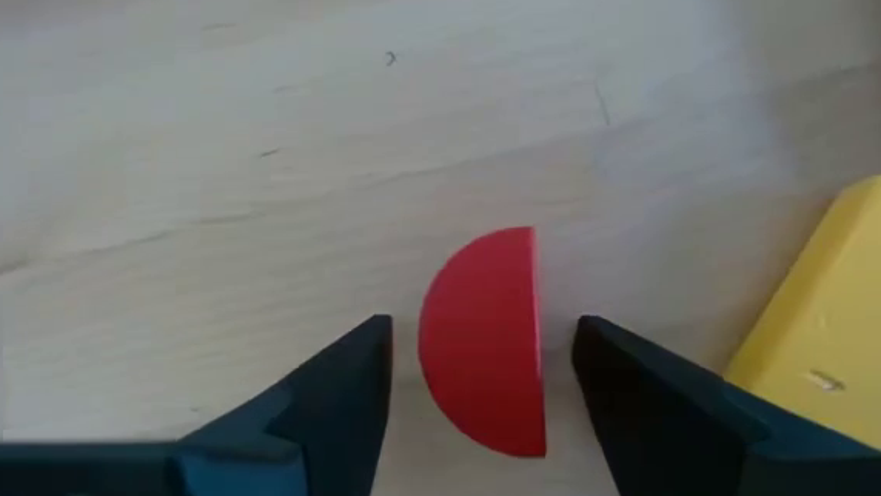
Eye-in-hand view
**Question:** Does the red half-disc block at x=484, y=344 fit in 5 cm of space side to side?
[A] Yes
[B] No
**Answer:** A

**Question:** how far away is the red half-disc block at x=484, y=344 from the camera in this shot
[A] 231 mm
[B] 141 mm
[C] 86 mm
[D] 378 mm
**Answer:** C

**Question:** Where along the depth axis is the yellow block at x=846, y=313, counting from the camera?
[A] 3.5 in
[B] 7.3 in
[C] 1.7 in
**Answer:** A

